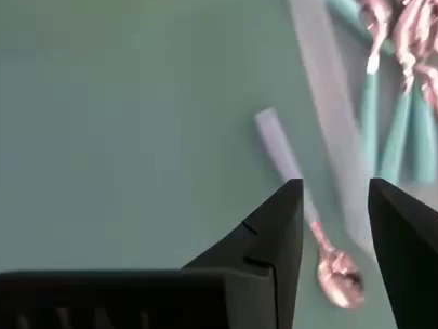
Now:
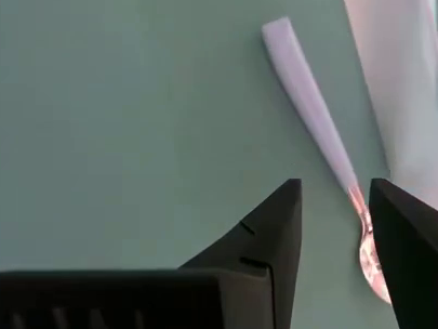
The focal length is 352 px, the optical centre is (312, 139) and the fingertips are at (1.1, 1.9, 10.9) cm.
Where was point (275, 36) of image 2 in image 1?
[263, 119]
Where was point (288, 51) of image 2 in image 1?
[271, 129]
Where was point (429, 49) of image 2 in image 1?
[371, 124]
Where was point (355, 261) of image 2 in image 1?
[317, 279]
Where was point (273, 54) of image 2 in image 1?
[260, 131]
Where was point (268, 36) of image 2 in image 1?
[258, 119]
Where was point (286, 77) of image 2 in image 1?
[268, 145]
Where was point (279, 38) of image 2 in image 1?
[266, 120]
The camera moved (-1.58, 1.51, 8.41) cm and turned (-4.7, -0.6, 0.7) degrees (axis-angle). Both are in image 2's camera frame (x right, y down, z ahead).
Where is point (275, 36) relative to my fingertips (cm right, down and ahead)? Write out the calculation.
Match in image 1: (263, 119)
Lens distortion: small
Without the rotation = (263, 119) rotated by (4.7, 0.6, -0.7) degrees = (266, 90)
Parallax in y = 90 - 36 = 54 px
Pixels from centre = 90 - 139 = -49 px
Depth = (focal length * move down - pixels from centre * move ahead) / parallax = (352 * 1.51 - (-49) * 8.41) / 54 = (531.52 - (-412.09)) / 54 = 943.61 / 54 = 17.5 cm
Right of the camera = (x - centre x) * depth / focal length = (275 - 312) * 17.5 / 352 = -1.8 cm
Down from the camera = (y - centre y) * depth / focal length = (36 - 139) * 17.5 / 352 = -5.1 cm
Offset = (right, down, depth) - fingertips = (-1.8, -5.1, 17.5) - (1.1, 1.9, 10.9) = (-2.9, -7.0, 6.6) cm
Would closing now pinch that exact spot? no
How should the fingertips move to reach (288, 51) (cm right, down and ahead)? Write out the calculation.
Match in image 1: (271, 129)
Lens distortion: small
Without the rotation = (271, 129) rotated by (4.7, 0.6, -0.7) degrees = (274, 100)
Parallax in y = 100 - 51 = 49 px
Pixels from centre = 100 - 139 = -39 px
Depth = (focal length * move down - pixels from centre * move ahead) / parallax = (352 * 1.51 - (-39) * 8.41) / 49 = (531.52 - (-327.99)) / 49 = 859.51 / 49 = 17.5 cm
Right of the camera = (x - centre x) * depth / focal length = (288 - 312) * 17.5 / 352 = -1.2 cm
Down from the camera = (y - centre y) * depth / focal length = (51 - 139) * 17.5 / 352 = -4.4 cm
Offset = (right, down, depth) - fingertips = (-1.2, -4.4, 17.5) - (1.1, 1.9, 10.9) = (-2.3, -6.3, 6.6) cm
Would closing now pinch that exact spot? no
